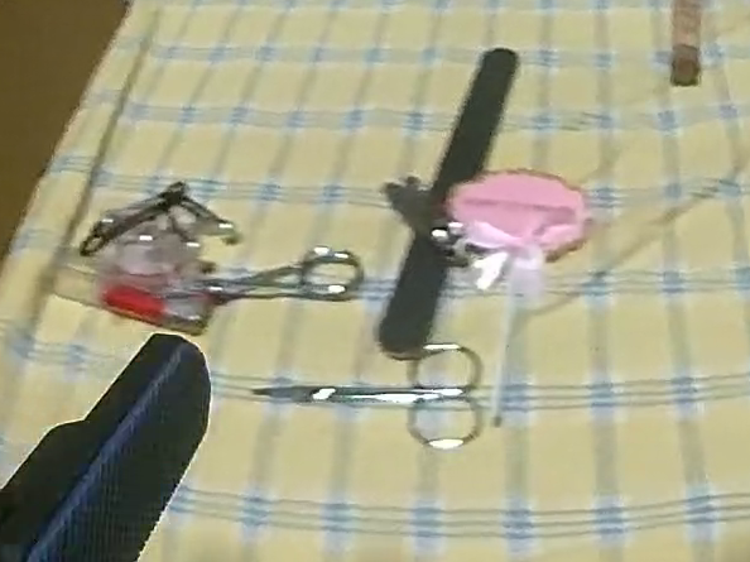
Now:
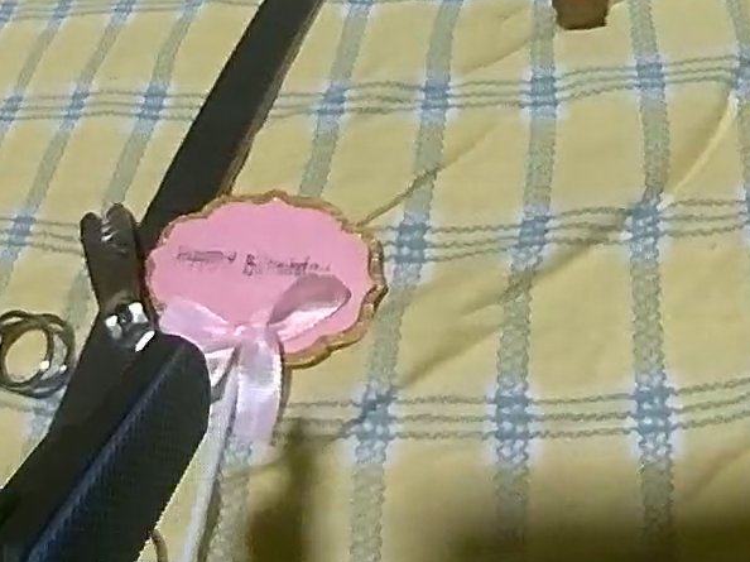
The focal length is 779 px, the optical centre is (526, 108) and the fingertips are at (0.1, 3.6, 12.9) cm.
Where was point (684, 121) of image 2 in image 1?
out of view
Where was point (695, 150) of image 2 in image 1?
out of view
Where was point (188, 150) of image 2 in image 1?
[455, 147]
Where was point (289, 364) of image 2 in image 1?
[548, 256]
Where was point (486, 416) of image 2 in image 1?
[659, 281]
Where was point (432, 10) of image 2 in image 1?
[592, 71]
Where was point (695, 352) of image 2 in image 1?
out of view
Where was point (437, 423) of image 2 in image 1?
[633, 285]
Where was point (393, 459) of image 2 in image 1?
[610, 304]
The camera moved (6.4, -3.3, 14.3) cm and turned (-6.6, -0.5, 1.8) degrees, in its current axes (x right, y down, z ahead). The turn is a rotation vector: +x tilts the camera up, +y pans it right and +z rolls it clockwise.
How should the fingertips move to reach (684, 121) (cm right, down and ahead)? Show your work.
Same point in image 1: out of view, so can't triangulate
Estimated depth ~ 19.8 cm
Right of the camera = (x - centre x) * depth / focal length = (684 - 526) * 19.8 / 779 = 4.0 cm
Down from the camera = (y - centre y) * depth / focal length = (121 - 108) * 19.8 / 779 = 0.3 cm
From the fingertips = (right, down, depth) - fingertips = (4.0, 0.3, 19.8) - (0.1, 3.6, 12.9) = (3.9, -3.3, 6.9) cm
Between the fingers? no
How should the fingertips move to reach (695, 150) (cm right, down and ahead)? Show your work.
Same point in image 1: out of view, so can't triangulate
Estimated depth ~ 19.2 cm
Right of the camera = (x - centre x) * depth / focal length = (695 - 526) * 19.2 / 779 = 4.2 cm
Down from the camera = (y - centre y) * depth / focal length = (150 - 108) * 19.2 / 779 = 1.0 cm
From the fingertips = (right, down, depth) - fingertips = (4.2, 1.0, 19.2) - (0.1, 3.6, 12.9) = (4.1, -2.6, 6.3) cm
Between the fingers? no
